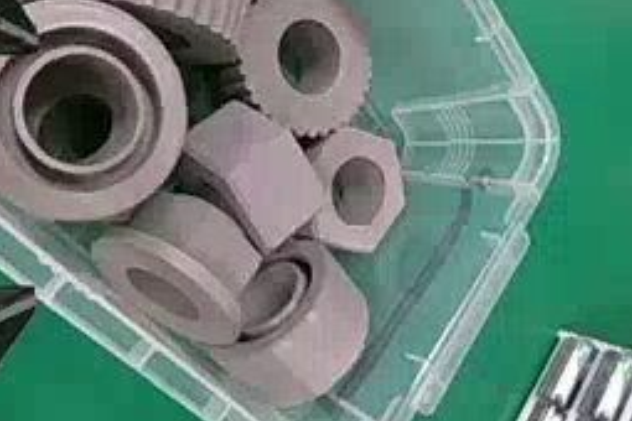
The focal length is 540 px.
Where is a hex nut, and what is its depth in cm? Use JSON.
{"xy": [355, 162], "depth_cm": 40.1}
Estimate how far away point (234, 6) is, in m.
0.275
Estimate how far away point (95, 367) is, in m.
0.351
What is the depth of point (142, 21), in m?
0.270
